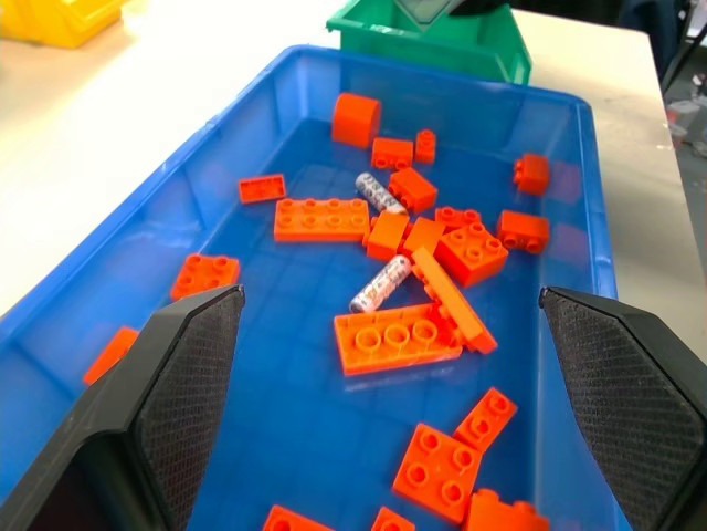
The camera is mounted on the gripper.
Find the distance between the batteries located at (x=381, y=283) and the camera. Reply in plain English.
Depth: 23.4 centimeters.
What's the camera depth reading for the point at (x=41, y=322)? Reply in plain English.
The depth is 16.4 centimeters.
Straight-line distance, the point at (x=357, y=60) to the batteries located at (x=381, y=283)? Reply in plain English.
The distance is about 18.8 centimeters.
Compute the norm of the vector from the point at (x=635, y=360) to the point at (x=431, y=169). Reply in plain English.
It's about 27.2 centimeters.
